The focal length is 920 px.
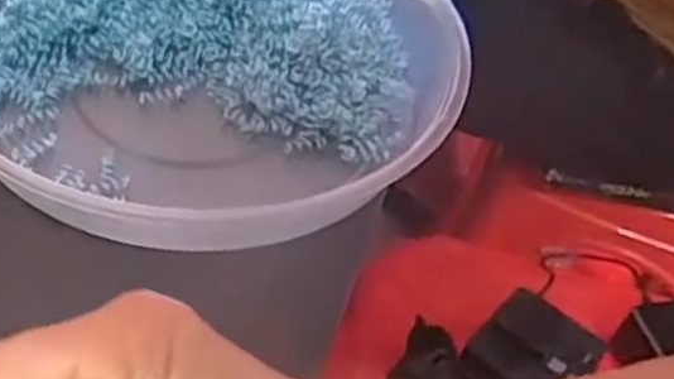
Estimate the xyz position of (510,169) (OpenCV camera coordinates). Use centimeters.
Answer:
(15.9, -1.9, 89.7)

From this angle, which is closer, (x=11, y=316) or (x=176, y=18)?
(x=11, y=316)

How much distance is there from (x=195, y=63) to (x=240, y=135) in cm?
4.8

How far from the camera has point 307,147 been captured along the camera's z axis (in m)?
0.40

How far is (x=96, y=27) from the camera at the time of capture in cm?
42.4

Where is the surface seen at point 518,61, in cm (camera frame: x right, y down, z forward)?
(14.8, -10.7, 79.8)

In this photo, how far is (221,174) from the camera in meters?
0.39

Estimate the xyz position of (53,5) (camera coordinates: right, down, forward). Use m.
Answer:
(-0.133, -0.087, 0.419)

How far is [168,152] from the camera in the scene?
390 millimetres

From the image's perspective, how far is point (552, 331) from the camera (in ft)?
2.18

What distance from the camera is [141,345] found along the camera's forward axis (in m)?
0.21

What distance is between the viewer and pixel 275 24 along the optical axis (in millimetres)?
433

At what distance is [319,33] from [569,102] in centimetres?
43.9

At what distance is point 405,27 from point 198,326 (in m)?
0.27

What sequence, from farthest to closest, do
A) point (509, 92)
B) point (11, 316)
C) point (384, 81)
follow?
point (509, 92), point (384, 81), point (11, 316)

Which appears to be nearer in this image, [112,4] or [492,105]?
[112,4]

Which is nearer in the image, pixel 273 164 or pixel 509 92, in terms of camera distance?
pixel 273 164

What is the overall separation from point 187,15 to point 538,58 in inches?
16.94

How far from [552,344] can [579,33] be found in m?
0.26

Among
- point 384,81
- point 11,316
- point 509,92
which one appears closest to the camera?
point 11,316

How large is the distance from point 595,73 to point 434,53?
39.1 centimetres

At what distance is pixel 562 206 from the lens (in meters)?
0.90

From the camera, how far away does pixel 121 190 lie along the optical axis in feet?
1.20
